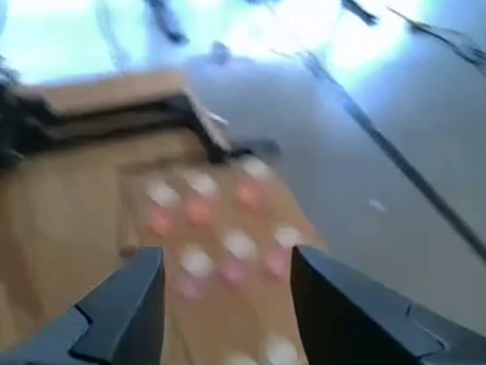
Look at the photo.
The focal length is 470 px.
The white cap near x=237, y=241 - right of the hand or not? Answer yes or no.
yes
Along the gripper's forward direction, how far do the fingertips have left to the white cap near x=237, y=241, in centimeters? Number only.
38.0
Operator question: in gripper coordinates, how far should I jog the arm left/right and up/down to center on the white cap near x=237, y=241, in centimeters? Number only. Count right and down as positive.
4.1, 19.3
